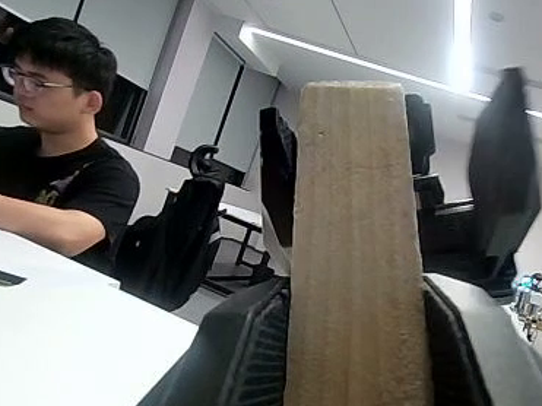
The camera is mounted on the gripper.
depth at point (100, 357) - 551mm
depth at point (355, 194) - 104mm
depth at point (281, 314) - 83mm
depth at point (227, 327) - 71mm
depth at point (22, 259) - 829mm
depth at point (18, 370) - 472mm
